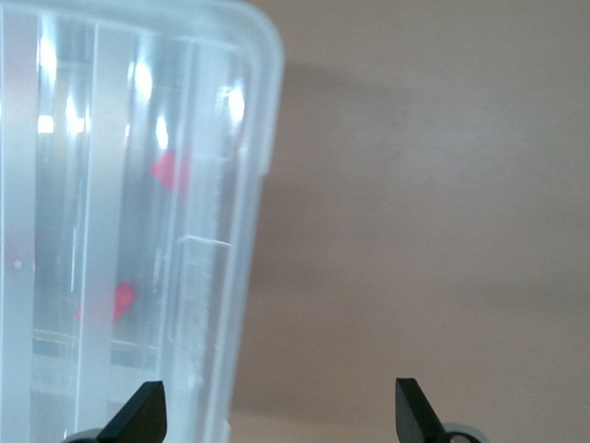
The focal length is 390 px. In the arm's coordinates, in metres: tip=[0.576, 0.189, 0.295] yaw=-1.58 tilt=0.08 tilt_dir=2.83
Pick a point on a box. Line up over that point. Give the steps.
Box: pixel (253, 201)
Spot straight below the gripper: (301, 245)
Offset right in the picture ≈ -0.053 m
Offset up in the picture ≈ 0.052 m
Picture right, in the arm's axes = (cos(yaw), sin(yaw)) = (cos(-1.58), sin(-1.58)) = (-0.009, -1.000)
Picture up, in the arm's axes = (-sin(yaw), cos(yaw)) = (1.000, -0.009)
Move = offset right * picture right + offset up * picture up = -0.053 * (-0.009, -1.000) + 0.052 * (1.000, -0.009) = (0.052, 0.053) m
Goal = tip + move = (0.576, 0.189) + (0.052, 0.053) = (0.628, 0.242) m
Distance to move = sqrt(0.052^2 + 0.053^2) = 0.074 m
Lined up to begin with (within 0.02 m)? 0.074 >= 0.02, so no
